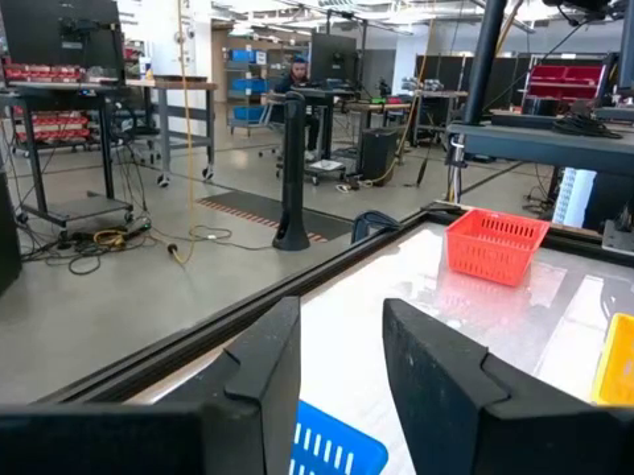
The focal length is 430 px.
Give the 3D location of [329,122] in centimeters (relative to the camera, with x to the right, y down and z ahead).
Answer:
(12.3, -117.3, 436.3)

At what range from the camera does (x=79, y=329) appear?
191.2 cm

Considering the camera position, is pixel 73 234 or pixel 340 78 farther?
pixel 340 78

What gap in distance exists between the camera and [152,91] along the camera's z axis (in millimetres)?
4395

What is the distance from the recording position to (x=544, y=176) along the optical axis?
4918 millimetres

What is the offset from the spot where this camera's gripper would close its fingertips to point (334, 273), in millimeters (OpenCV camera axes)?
(16, 27, 450)

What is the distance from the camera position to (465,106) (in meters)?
1.145

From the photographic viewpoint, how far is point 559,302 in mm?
513

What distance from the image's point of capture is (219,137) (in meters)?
5.424

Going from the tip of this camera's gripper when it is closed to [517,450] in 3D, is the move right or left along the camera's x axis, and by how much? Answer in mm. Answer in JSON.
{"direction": "right", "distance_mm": 17}

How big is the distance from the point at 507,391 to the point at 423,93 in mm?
5100

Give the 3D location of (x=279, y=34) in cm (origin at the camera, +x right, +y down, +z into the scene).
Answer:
(-47.0, -250.6, 528.1)

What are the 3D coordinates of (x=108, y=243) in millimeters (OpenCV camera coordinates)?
(-1395, 40, 2815)

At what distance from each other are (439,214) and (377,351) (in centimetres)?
45.8

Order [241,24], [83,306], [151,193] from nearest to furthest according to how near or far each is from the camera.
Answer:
[83,306]
[151,193]
[241,24]

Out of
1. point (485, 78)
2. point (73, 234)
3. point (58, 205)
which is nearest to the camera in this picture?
point (485, 78)

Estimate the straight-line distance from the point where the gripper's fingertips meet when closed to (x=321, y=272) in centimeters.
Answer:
42.9

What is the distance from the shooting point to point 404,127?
4696 millimetres

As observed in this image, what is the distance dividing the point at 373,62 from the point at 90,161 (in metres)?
3.371

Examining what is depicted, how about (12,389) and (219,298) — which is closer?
(12,389)

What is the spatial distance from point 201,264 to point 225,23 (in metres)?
3.793

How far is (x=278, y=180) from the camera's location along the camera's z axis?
15.527 feet

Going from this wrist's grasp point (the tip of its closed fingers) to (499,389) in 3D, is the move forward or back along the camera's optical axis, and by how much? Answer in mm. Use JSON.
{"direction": "back", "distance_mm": 47}

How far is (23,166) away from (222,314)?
166.11 inches

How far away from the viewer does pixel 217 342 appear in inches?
15.66

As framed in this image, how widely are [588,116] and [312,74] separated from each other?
10.497 ft

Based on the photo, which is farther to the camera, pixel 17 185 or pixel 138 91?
pixel 138 91
